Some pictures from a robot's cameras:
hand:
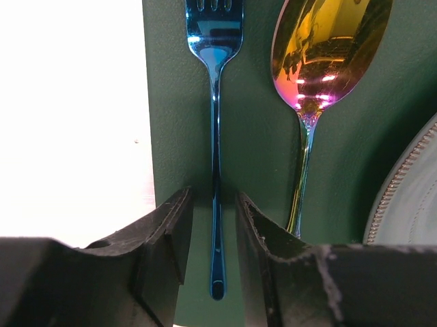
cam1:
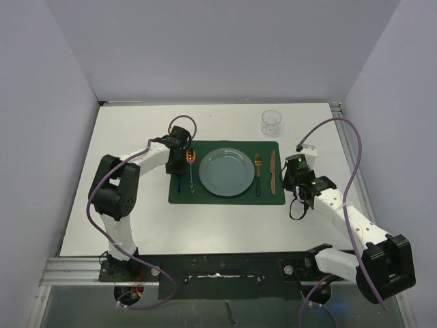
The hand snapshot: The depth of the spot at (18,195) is 6.1 in.
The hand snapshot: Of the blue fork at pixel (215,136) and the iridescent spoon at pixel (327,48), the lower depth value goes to the iridescent spoon.
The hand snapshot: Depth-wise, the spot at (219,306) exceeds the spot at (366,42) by 4.1 in.
